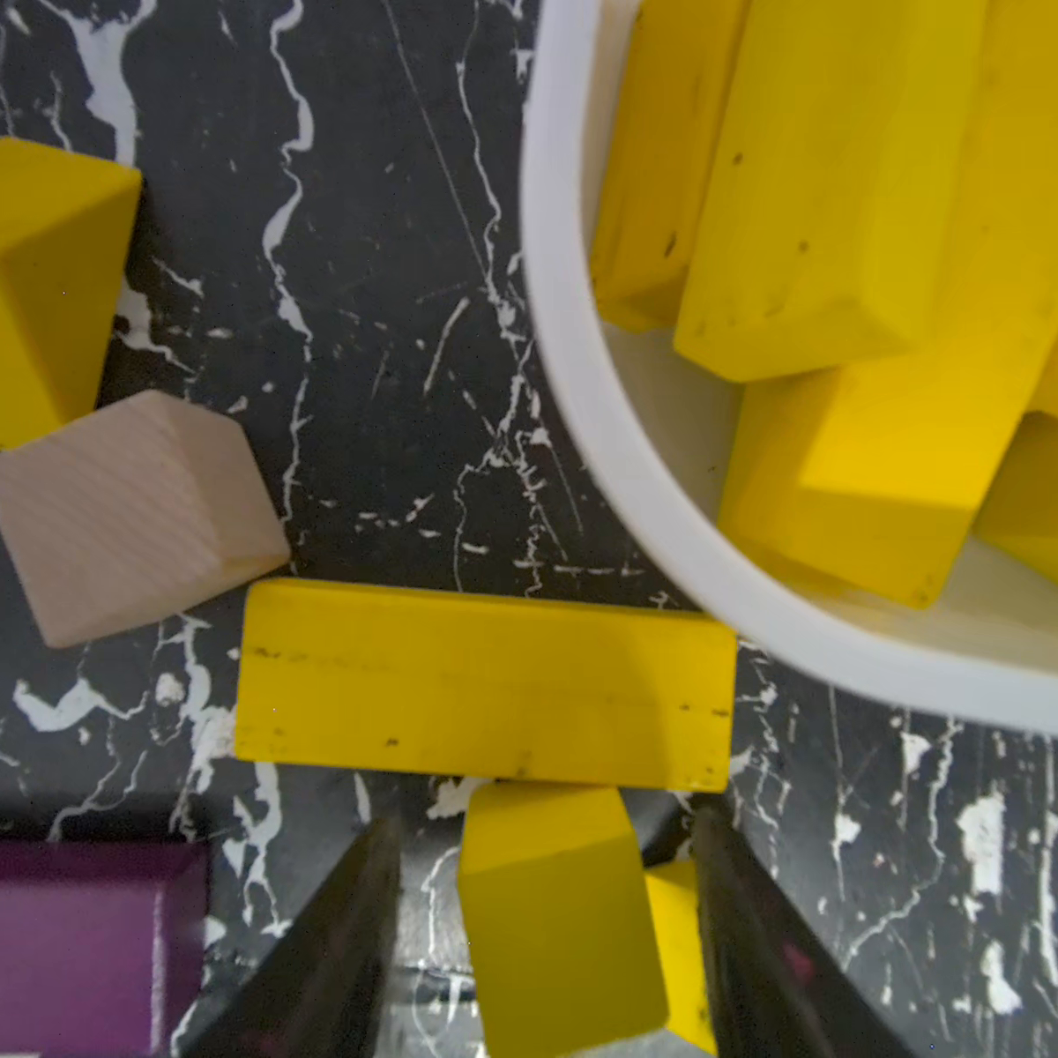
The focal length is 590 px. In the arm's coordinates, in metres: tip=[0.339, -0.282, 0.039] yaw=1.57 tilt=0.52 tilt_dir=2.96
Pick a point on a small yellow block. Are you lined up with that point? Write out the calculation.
Small yellow block: at (558, 918)
Where the gripper would land: (552, 850)
Offset right in the picture ≈ 0.000 m
Offset up in the picture ≈ -0.004 m
Picture right, in the arm's axes = (cos(yaw), sin(yaw)) = (cos(1.57), sin(1.57)) = (0.001, 1.000)
Picture up, in the arm's axes = (-sin(yaw), cos(yaw)) = (-1.000, 0.001)
Move = offset right × picture right + offset up × picture up = 0.000 × (0.001, 1.000) + (-0.004) × (-1.000, 0.001) = (0.004, 0.000) m
New position = tip + move = (0.339, -0.282) + (0.004, 0.000) = (0.343, -0.282) m
Distance to move = √(0.004² + 0.000²) = 0.004 m
Lined up (within 0.02 m)? 0.004 < 0.02, so yes
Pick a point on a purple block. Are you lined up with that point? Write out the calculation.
Purple block: at (0, 943)
Where the gripper would land: (552, 850)
Offset right in the picture ≈ -0.093 m
Offset up in the picture ≈ -0.017 m
Picture right, in the arm's axes = (cos(yaw), sin(yaw)) = (cos(1.57), sin(1.57)) = (0.001, 1.000)
Picture up, in the arm's axes = (-sin(yaw), cos(yaw)) = (-1.000, 0.001)
Move = offset right × picture right + offset up × picture up = -0.093 × (0.001, 1.000) + (-0.017) × (-1.000, 0.001) = (0.017, -0.093) m
New position = tip + move = (0.339, -0.282) + (0.017, -0.093) = (0.356, -0.375) m
Distance to move = √(0.017² + (-0.093)²) = 0.095 m
Lined up (within 0.02 m)? 0.095 ≥ 0.02, so no
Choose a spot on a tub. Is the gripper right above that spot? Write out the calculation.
Tub: at (558, 277)
Where the gripper would land: (552, 850)
Offset right in the picture ≈ -0.003 m
Offset up in the picture ≈ 0.070 m
Picture right, in the arm's axes = (cos(yaw), sin(yaw)) = (cos(1.57), sin(1.57)) = (0.001, 1.000)
Picture up, in the arm's axes = (-sin(yaw), cos(yaw)) = (-1.000, 0.001)
Move = offset right × picture right + offset up × picture up = -0.003 × (0.001, 1.000) + 0.070 × (-1.000, 0.001) = (-0.070, -0.003) m
New position = tip + move = (0.339, -0.282) + (-0.070, -0.003) = (0.269, -0.285) m
Distance to move = √((-0.070)² + (-0.003)²) = 0.070 m
Lined up (within 0.02 m)? 0.070 ≥ 0.02, so no
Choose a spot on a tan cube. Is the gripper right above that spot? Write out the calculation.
Tan cube: at (124, 513)
Where the gripper would land: (552, 850)
Offset right in the picture ≈ -0.064 m
Offset up in the picture ≈ 0.051 m
Picture right, in the arm's axes = (cos(yaw), sin(yaw)) = (cos(1.57), sin(1.57)) = (0.001, 1.000)
Picture up, in the arm's axes = (-sin(yaw), cos(yaw)) = (-1.000, 0.001)
Move = offset right × picture right + offset up × picture up = -0.064 × (0.001, 1.000) + 0.051 × (-1.000, 0.001) = (-0.051, -0.064) m
New position = tip + move = (0.339, -0.282) + (-0.051, -0.064) = (0.288, -0.346) m
Distance to move = √((-0.051)² + (-0.064)²) = 0.082 m
Lined up (within 0.02 m)? 0.082 ≥ 0.02, so no
